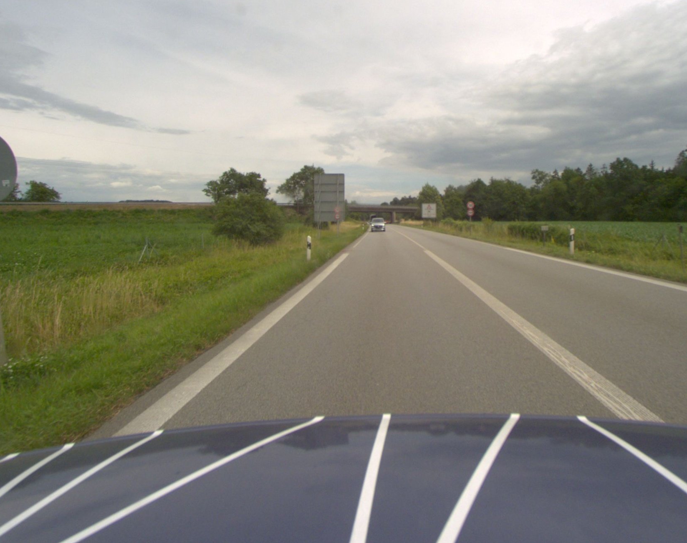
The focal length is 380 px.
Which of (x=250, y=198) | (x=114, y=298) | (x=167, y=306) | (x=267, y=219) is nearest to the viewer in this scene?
(x=114, y=298)

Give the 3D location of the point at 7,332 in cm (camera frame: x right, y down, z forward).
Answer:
(-568, 97, 743)

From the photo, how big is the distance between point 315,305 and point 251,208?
2115 centimetres

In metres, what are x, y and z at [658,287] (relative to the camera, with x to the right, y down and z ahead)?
(6.89, 0.37, 7.63)

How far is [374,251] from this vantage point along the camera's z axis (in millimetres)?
18932

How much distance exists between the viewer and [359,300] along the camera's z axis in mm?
8145

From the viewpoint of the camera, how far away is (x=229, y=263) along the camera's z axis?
18.4 meters

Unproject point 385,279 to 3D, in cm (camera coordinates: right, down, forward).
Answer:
(124, 19, 1065)

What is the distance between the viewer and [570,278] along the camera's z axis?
921 centimetres

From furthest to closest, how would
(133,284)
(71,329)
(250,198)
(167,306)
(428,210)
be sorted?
(428,210) > (250,198) > (133,284) > (167,306) > (71,329)

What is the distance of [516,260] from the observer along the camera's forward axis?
13.4 m

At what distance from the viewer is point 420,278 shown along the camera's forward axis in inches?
410

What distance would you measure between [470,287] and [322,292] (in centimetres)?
350

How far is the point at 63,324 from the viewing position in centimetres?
770

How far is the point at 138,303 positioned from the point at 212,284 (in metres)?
2.39

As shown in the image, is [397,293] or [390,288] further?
[390,288]

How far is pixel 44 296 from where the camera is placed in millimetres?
9459

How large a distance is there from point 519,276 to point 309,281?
5794mm

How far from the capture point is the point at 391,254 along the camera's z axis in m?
17.5

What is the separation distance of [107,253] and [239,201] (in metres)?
7.91

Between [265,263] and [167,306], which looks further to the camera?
[265,263]

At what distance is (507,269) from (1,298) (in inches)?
496
